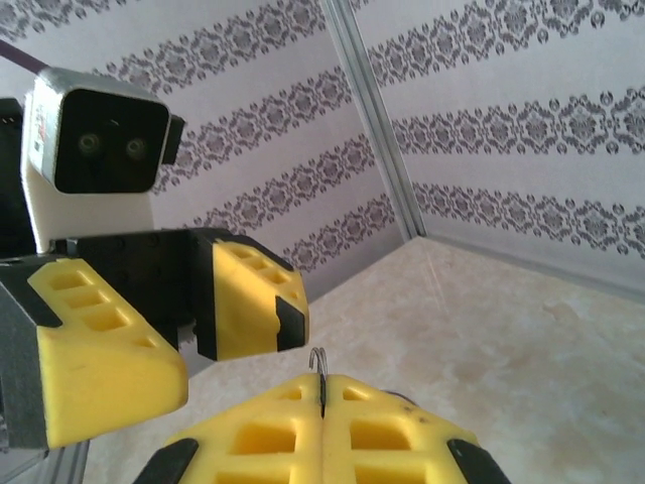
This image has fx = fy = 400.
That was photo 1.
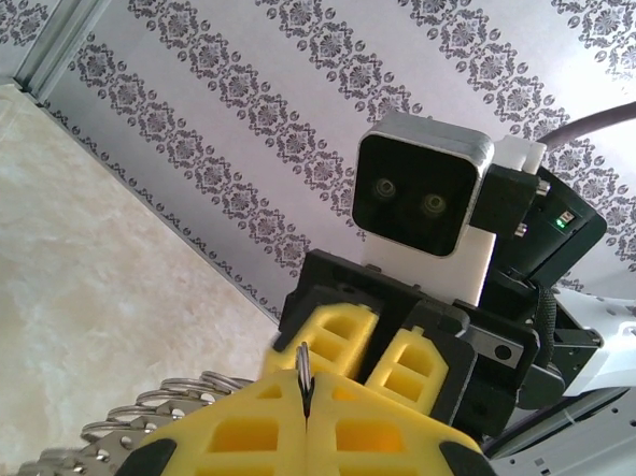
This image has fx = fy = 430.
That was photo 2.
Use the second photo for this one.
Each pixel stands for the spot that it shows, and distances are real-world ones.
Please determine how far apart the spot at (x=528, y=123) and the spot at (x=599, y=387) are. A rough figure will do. About 43cm
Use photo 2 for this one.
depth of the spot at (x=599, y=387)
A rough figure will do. About 28cm
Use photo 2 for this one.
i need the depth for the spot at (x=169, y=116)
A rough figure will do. About 65cm
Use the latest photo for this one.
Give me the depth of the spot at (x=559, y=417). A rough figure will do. About 44cm
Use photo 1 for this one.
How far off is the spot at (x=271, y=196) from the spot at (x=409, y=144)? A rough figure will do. About 28cm
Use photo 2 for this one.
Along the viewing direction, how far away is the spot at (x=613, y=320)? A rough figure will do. About 29cm
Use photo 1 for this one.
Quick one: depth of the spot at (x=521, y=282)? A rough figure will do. About 57cm
